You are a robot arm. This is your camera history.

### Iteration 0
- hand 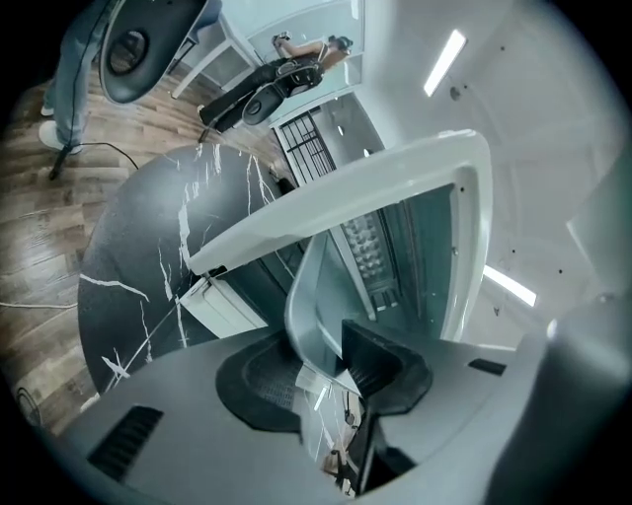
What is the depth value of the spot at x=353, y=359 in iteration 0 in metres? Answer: Maybe 0.08 m.
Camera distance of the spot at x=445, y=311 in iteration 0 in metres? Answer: 0.13 m, roughly.

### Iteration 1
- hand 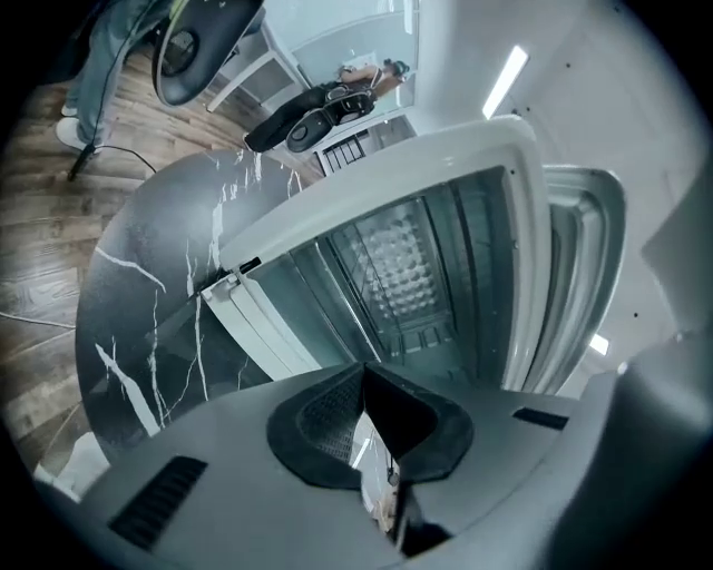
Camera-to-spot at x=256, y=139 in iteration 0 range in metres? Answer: Looks like 2.00 m.
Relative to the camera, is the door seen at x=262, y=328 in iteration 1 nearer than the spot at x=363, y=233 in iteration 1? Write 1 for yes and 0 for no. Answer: 1
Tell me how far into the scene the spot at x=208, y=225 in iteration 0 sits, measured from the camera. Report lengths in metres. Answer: About 0.17 m from the camera.
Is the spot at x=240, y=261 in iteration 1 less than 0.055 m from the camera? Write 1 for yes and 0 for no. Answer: 0
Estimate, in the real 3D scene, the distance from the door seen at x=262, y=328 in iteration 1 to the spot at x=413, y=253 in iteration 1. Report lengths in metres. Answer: 0.31 m or so.
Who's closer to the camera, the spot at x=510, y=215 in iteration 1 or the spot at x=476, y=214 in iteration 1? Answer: The spot at x=510, y=215 in iteration 1, by the look of it.
